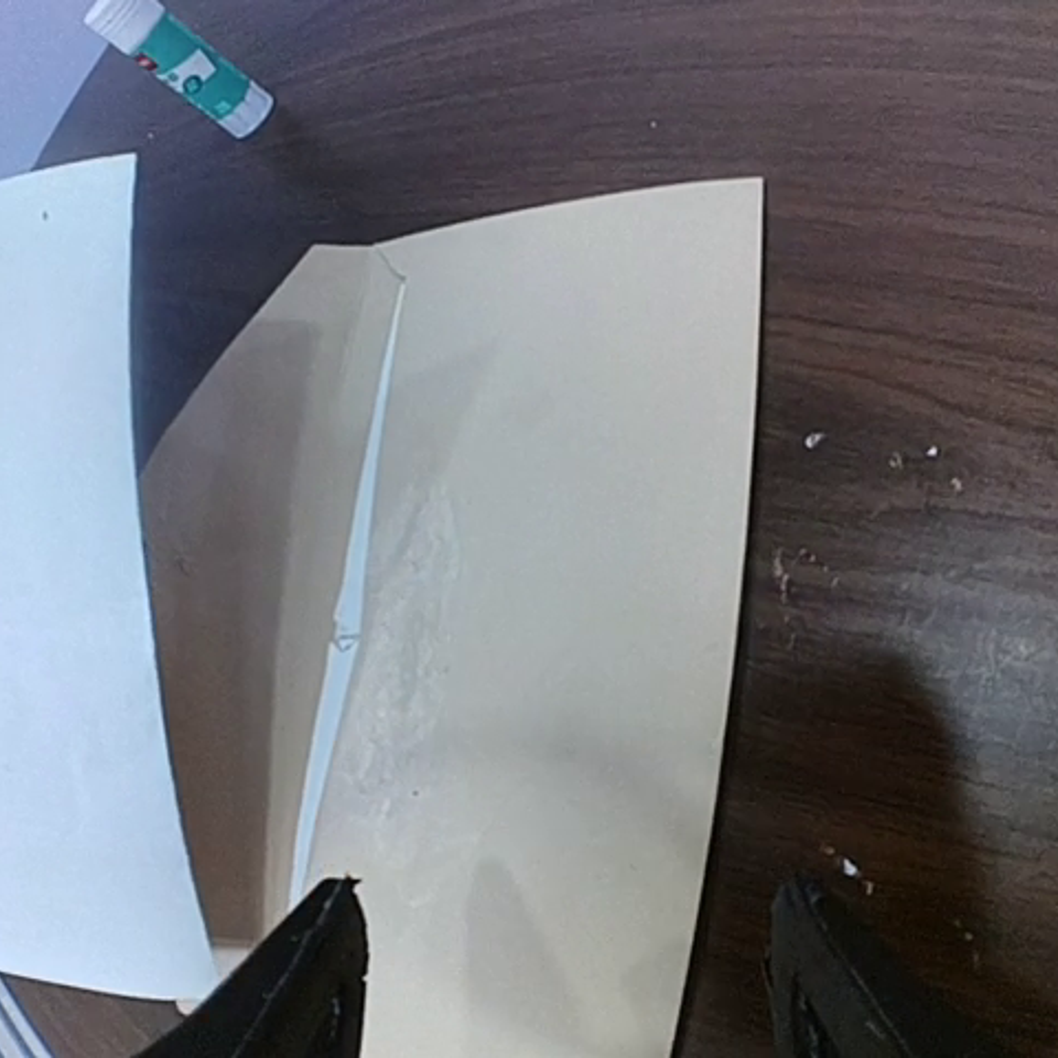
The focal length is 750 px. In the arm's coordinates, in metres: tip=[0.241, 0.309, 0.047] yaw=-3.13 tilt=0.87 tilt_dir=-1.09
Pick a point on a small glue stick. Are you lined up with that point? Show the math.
Small glue stick: pixel (139, 27)
Where the gripper would land, going straight down: (659, 887)
Gap right in the picture: about -0.148 m
Gap up in the picture: about 0.268 m
Picture right, in the arm's axes = (cos(yaw), sin(yaw)) = (cos(-3.13), sin(-3.13)) = (-1.000, -0.012)
Picture up, in the arm's axes = (-sin(yaw), cos(yaw)) = (0.012, -1.000)
Move = gap right * picture right + gap up * picture up = -0.148 * (-1.000, -0.012) + 0.268 * (0.012, -1.000) = (0.151, -0.266) m
Target = tip + move = (0.241, 0.309) + (0.151, -0.266) = (0.392, 0.043) m
Length of the move = sqrt(0.151^2 + (-0.266)^2) = 0.306 m
Lined up (within 0.02 m)? 0.306 >= 0.02, so no
